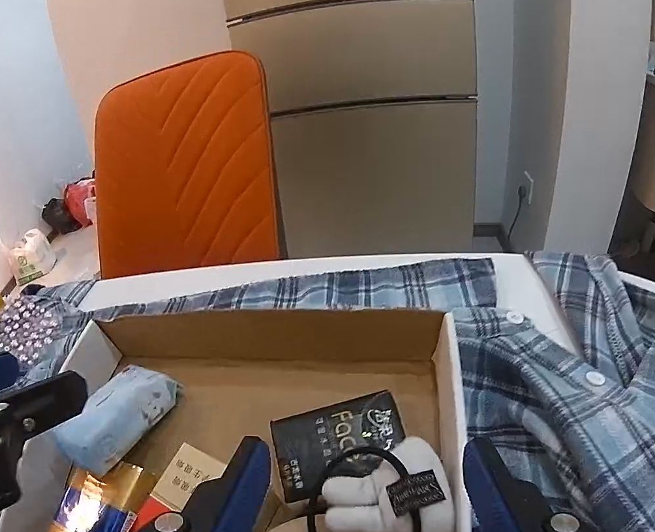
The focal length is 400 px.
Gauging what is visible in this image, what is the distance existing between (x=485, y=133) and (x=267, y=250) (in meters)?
1.153

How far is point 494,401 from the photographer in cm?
18.8

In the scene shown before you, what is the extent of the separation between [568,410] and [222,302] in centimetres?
24.9

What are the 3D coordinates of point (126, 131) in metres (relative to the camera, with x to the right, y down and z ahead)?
(-0.305, -0.216, 0.535)

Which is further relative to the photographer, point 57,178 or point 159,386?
point 57,178

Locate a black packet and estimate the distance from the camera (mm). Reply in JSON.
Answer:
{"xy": [342, 442], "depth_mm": 170}

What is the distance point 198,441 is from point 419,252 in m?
0.916

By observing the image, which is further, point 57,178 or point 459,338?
point 57,178

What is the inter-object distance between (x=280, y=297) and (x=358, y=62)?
26.30 inches

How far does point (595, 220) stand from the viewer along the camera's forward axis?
984 mm

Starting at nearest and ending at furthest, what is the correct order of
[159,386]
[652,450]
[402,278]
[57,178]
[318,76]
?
[652,450], [159,386], [402,278], [318,76], [57,178]

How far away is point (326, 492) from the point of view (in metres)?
0.140

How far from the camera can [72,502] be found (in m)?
0.160

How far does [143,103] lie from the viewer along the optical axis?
509 mm

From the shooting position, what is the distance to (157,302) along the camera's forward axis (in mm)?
327

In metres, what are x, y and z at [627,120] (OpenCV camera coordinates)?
(0.758, -0.431, 0.786)

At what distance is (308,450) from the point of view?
0.558ft

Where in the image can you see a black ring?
(391, 497)

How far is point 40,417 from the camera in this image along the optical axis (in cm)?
11.3

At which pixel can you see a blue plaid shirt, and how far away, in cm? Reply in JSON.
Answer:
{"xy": [616, 416], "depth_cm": 14.8}
